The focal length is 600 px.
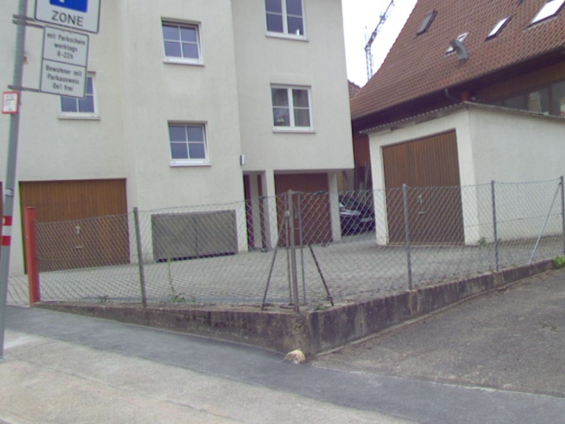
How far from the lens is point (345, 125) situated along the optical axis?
1888 cm

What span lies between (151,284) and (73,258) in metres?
6.33

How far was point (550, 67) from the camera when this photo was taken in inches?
693

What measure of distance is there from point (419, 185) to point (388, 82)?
14.8m

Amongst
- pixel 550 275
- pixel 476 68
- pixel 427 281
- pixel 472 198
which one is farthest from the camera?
pixel 476 68

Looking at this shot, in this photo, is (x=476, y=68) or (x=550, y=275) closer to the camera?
(x=550, y=275)

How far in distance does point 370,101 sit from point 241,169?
36.2ft

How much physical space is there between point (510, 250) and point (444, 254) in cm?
102

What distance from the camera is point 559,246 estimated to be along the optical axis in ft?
27.1

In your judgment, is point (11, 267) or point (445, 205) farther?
point (11, 267)

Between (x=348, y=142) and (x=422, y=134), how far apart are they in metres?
7.16

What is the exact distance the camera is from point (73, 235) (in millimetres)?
15143

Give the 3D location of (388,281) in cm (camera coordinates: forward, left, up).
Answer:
(677, -121, -77)

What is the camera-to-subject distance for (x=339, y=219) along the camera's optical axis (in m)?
20.0

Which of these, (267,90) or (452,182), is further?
(267,90)

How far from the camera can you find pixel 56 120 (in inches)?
592

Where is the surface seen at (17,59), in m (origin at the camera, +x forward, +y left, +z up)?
(14.73, 6.15, 3.47)

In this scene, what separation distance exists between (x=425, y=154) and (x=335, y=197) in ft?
27.2

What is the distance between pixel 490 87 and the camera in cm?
1983

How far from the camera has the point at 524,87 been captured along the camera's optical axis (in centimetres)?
1854

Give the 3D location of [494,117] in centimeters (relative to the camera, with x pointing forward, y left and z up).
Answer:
(1072, -388, 166)

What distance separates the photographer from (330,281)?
737 cm

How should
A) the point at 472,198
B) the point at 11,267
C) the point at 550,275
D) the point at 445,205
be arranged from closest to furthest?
the point at 550,275 → the point at 472,198 → the point at 445,205 → the point at 11,267
